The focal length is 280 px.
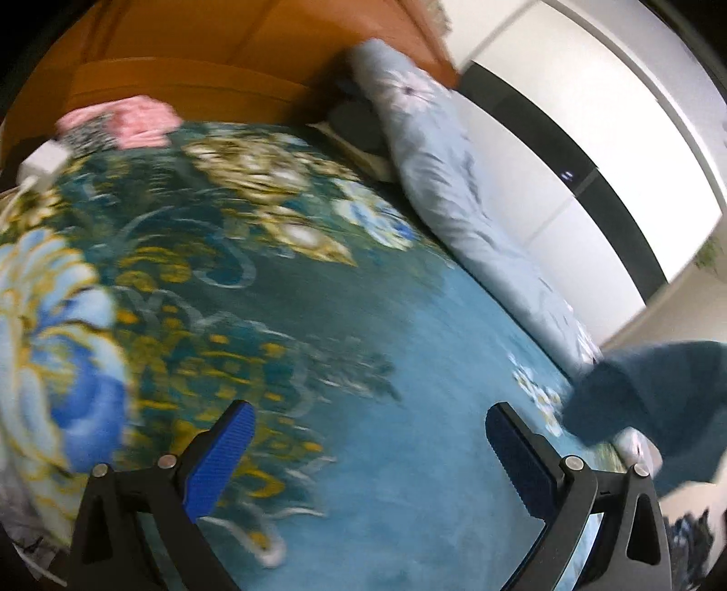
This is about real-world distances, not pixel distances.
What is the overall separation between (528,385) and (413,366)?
29.6 centimetres

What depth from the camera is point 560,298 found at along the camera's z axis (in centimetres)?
81.8

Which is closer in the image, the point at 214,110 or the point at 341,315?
the point at 341,315

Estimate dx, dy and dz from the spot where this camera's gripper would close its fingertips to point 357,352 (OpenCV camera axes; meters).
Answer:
(-0.008, -0.007, 0.115)

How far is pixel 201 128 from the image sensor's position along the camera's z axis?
1.080 ft

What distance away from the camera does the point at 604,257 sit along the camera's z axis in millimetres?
1322

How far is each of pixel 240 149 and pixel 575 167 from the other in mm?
1826

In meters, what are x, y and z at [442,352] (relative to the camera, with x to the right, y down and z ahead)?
(0.091, 0.039, 0.328)

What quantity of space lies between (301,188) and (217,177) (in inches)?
5.45

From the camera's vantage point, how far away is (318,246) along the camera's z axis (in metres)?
0.319

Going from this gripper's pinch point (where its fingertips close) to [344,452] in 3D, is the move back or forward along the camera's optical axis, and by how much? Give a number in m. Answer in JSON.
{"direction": "forward", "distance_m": 0.043}

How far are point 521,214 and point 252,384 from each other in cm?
181.0

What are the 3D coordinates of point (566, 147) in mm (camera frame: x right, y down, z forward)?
(1219, -1057, 1139)

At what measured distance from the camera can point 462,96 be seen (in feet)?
4.105

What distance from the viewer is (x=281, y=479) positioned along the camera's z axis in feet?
0.451

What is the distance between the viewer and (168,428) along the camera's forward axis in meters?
0.115

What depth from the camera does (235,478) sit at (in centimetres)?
12.2

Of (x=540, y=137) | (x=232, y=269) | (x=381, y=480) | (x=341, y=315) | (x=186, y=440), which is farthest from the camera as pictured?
(x=540, y=137)

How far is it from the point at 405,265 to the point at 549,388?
0.403 meters

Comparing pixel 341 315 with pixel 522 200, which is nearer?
pixel 341 315

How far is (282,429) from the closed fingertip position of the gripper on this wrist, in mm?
69

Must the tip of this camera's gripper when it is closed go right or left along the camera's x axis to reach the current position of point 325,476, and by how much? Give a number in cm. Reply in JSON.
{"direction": "left", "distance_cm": 2.6}

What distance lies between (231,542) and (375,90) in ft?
2.295

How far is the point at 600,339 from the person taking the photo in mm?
1537

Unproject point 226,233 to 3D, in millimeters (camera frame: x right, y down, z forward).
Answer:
(-137, -85, 239)

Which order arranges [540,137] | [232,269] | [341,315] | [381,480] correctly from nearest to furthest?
1. [381,480]
2. [232,269]
3. [341,315]
4. [540,137]

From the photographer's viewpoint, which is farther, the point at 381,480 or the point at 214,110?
the point at 214,110
